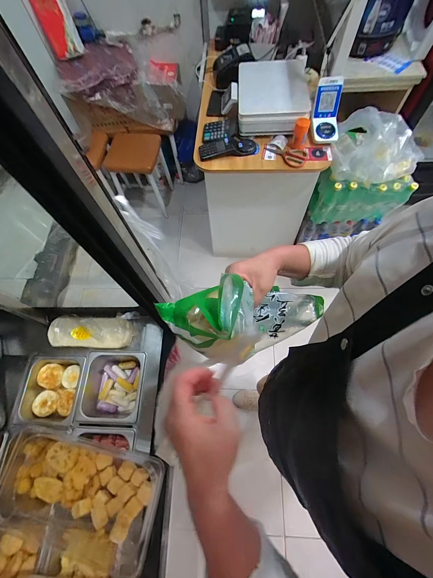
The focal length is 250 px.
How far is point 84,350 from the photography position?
665 millimetres

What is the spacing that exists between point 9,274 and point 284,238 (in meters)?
2.45

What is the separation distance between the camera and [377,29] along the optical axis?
3.391ft

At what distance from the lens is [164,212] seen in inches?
73.57

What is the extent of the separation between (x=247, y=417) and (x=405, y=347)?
1235 millimetres

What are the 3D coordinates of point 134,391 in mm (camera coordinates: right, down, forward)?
(-221, 278, 661)

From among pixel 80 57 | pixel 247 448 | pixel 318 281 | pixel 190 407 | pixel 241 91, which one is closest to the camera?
pixel 190 407

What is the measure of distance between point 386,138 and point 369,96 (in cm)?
34.0

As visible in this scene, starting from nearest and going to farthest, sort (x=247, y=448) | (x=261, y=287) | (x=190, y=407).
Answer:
(x=190, y=407), (x=261, y=287), (x=247, y=448)

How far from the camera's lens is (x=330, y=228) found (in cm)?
129.5

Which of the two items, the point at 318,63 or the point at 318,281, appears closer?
the point at 318,281

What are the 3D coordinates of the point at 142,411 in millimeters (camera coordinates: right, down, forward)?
(-174, 290, 577)

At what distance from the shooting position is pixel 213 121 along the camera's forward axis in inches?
42.07

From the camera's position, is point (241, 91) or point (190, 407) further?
point (241, 91)

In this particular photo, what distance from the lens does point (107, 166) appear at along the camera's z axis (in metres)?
1.94

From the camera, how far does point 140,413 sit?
0.57 meters

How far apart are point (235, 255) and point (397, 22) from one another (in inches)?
47.24

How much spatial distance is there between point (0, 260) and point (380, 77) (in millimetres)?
2866

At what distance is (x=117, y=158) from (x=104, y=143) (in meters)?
0.12

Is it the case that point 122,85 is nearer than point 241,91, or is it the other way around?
point 241,91

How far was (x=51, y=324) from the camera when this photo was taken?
26.67 inches

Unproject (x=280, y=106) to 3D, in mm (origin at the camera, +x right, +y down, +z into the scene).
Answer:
(263, -745, 1079)

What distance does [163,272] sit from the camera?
1.456 feet
